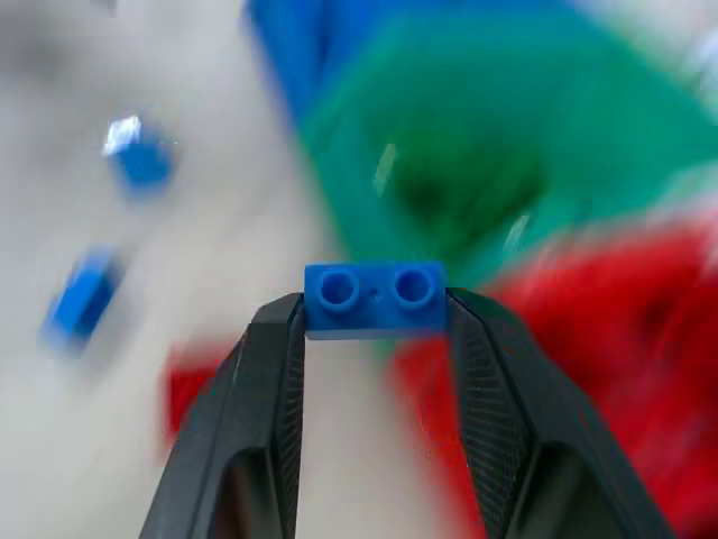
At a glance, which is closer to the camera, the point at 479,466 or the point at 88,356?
the point at 479,466

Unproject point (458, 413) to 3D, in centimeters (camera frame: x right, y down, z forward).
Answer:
(2.0, 2.8, 8.5)

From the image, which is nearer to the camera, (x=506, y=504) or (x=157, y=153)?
(x=506, y=504)

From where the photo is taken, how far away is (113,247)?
0.681 feet

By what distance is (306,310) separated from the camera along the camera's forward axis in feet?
0.320

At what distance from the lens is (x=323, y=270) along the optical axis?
0.329ft

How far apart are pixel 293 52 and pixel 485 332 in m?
0.220

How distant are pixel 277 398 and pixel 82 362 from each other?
0.494 feet

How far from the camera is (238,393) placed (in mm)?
64

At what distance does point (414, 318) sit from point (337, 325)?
17mm

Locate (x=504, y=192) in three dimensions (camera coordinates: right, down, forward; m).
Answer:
(0.073, -0.036, 0.213)

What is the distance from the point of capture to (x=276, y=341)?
0.241 feet

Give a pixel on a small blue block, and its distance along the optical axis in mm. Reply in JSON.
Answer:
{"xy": [376, 299], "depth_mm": 98}

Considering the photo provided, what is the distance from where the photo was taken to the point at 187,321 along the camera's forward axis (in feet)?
0.618

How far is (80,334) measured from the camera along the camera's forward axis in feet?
0.574

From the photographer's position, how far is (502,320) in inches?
3.01

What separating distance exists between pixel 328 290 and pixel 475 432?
43mm

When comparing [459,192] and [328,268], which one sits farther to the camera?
[459,192]
